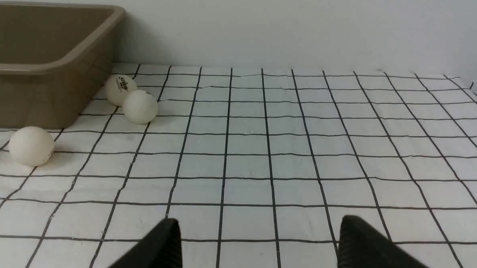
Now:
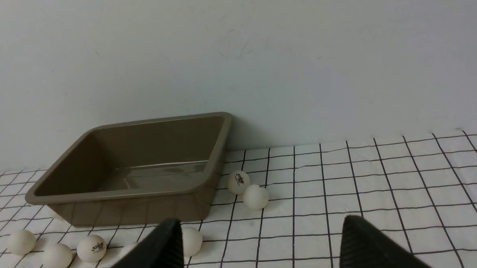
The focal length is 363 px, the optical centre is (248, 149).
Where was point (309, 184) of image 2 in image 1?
[212, 104]
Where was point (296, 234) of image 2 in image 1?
[185, 152]
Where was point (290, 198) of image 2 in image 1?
[186, 116]
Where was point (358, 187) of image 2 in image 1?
[267, 112]
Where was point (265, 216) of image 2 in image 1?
[149, 131]
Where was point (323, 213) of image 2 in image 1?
[223, 133]
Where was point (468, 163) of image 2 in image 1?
[387, 100]
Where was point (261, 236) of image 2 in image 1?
[139, 152]
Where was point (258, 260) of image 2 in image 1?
[129, 176]
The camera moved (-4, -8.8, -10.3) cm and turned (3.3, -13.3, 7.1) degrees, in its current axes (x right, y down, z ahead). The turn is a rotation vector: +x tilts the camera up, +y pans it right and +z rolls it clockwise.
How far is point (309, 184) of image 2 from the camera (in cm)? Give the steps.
Match in image 1: (212, 104)
Lens distortion: small
Without the rotation = (212, 104) rotated by (-3.3, 13.3, -7.1) degrees = (292, 125)
Parallax in y = 125 - 184 = -59 px
Pixels from centre = 125 - 149 = -24 px
Depth = (focal length * move down - pixels from centre * move ahead) / parallax = (363 * (-8.8) - (-24) * (-10.3)) / (-59) = (-3194.4 - 247.2) / (-59) = -3441.6 / (-59) = 58.3 cm
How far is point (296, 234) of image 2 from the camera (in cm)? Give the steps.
Match in image 1: (185, 152)
Lens distortion: small
Without the rotation = (185, 152) rotated by (-3.3, 13.3, -7.1) degrees = (272, 175)
Parallax in y = 175 - 234 = -59 px
Pixels from centre = 175 - 149 = 26 px
Depth = (focal length * move down - pixels from centre * move ahead) / parallax = (363 * (-8.8) - 26 * (-10.3)) / (-59) = (-3194.4 - (-267.8)) / (-59) = -2926.6 / (-59) = 49.6 cm
